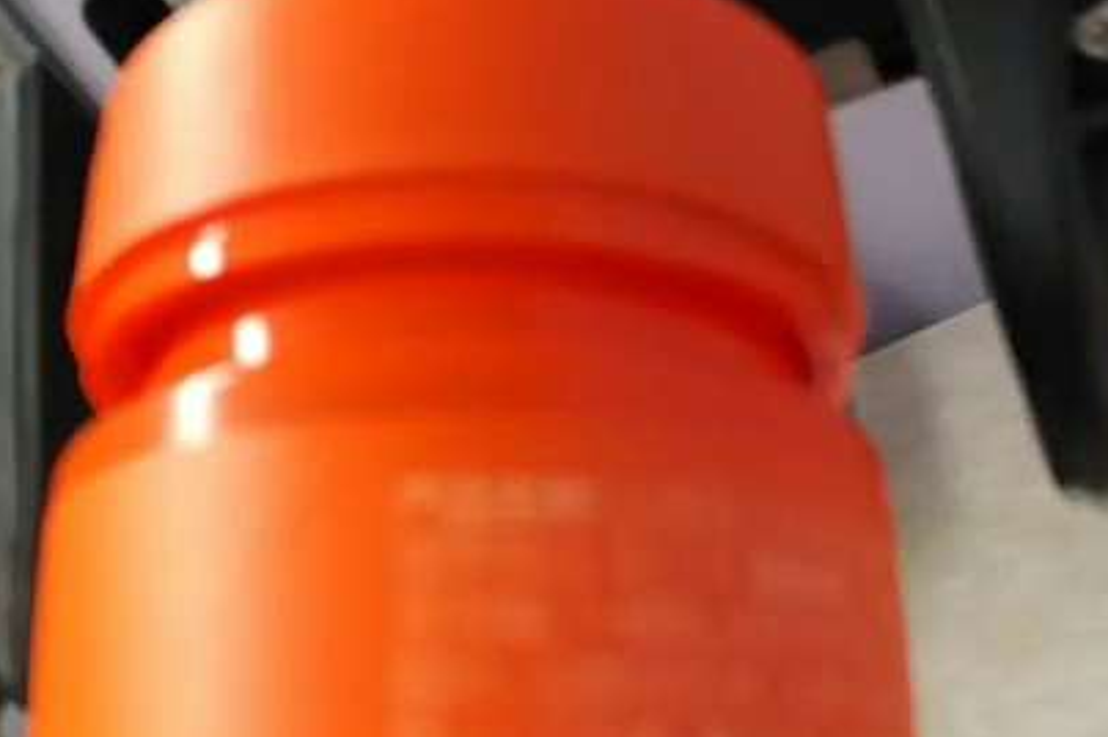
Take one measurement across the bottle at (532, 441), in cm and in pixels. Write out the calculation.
True size: about 4.3 cm
Edge pixels: (72, 441), (867, 441)
Size in pixels = 867 - 72 = 795 px
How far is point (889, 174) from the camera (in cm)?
72.7
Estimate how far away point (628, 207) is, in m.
0.069
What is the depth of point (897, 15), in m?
0.168
